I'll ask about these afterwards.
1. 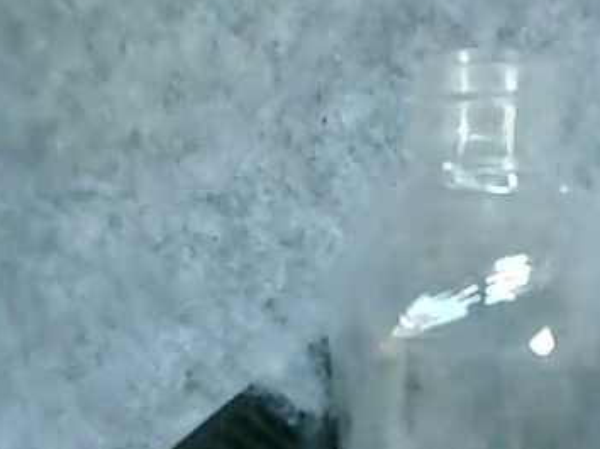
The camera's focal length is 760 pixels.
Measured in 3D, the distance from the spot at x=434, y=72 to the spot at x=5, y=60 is 6.8 cm.
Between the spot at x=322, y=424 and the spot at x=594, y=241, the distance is 4.9 cm.
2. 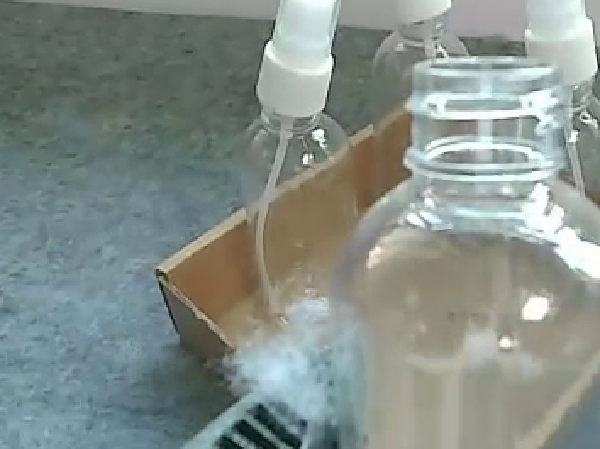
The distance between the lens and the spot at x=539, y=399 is 10.1 cm.
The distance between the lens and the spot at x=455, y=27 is 47.4 cm.
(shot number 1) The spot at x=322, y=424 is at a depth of 11.1 cm.
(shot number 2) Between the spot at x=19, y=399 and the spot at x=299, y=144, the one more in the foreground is the spot at x=299, y=144.
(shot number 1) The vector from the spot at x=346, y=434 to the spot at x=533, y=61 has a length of 6.3 cm.
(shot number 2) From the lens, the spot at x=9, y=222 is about 38.7 cm away.
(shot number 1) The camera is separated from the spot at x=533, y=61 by 11.2 cm.
